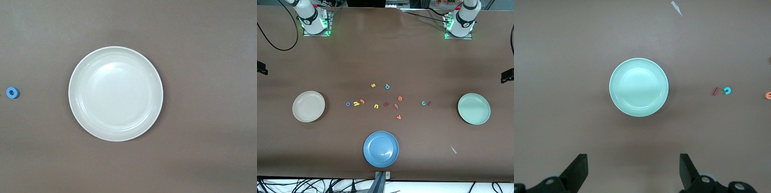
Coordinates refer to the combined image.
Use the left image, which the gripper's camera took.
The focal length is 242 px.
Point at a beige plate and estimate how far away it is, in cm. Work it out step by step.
Location: (114, 93)
Opposite edges: (68, 93), (163, 93)
Apparent size = 163 − 68 = 95 px
Real size ≈ 20.0 cm
Depth = focal length × real size / apparent size = 242 × 20.0 / 95 = 50.9 cm
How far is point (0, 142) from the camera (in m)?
0.57
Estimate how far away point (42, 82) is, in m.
0.53
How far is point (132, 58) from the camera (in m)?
0.50
